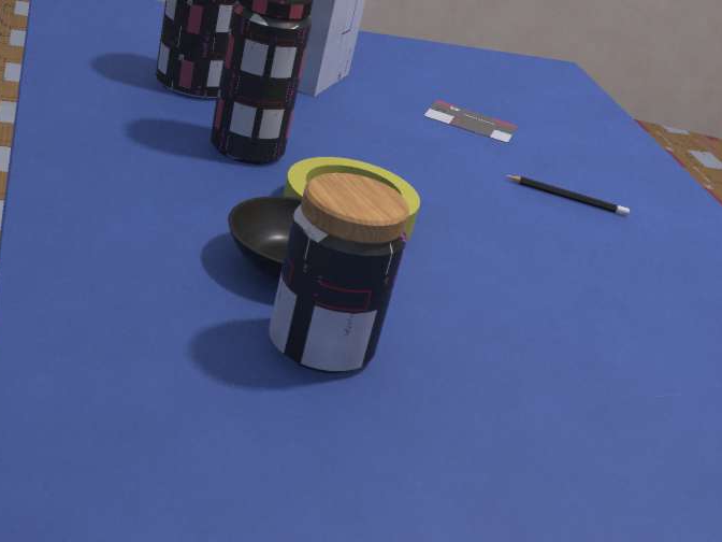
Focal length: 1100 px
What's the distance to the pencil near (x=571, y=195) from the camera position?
0.977m

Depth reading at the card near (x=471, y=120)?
1.096m

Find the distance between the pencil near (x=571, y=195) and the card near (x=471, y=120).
0.163m

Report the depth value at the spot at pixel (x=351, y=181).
0.652m

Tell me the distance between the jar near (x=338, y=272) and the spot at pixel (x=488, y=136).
0.486m

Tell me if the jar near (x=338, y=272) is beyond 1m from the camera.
no

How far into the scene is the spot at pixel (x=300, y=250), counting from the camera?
0.630m

